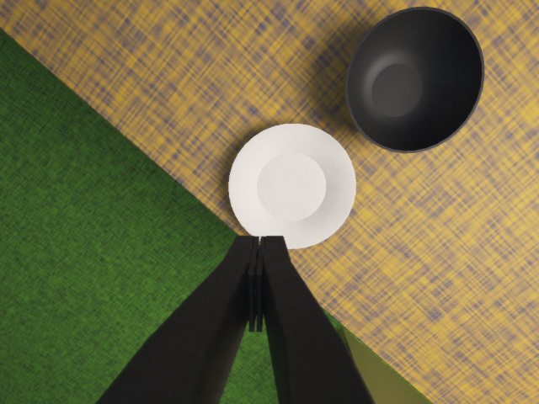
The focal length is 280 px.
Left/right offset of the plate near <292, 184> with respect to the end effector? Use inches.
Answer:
1.3in to the right
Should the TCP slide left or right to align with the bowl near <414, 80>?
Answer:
right
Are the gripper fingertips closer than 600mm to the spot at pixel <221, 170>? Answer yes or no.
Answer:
yes
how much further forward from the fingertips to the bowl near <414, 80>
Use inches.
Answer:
~10.2in
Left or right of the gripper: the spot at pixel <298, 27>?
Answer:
right
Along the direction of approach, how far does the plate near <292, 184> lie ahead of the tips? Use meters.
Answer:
~0.257m
